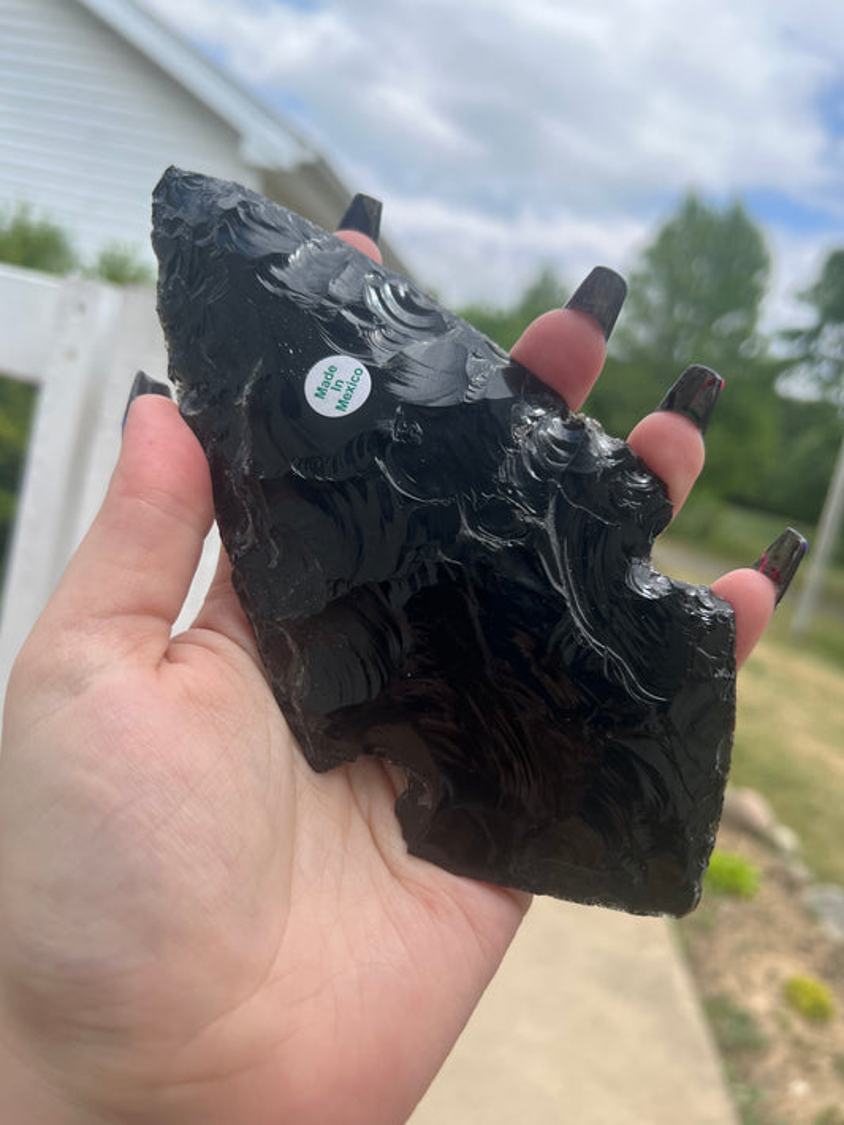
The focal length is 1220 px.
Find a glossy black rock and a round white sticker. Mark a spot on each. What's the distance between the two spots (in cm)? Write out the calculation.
Glossy black rock: pixel (445, 562), depth ≈ 23.0 cm
Round white sticker: pixel (338, 386), depth ≈ 23.5 cm
Difference across the image ≈ 4.0 cm
Depth difference = 23.5 - 23.0 = 0.5 cm
Straight-line distance = √(difference across the image² + depth difference²) = √(4.0² + 0.5²) = 4.0 cm
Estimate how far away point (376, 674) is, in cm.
23.7
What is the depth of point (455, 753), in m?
0.24
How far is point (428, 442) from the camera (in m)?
0.23
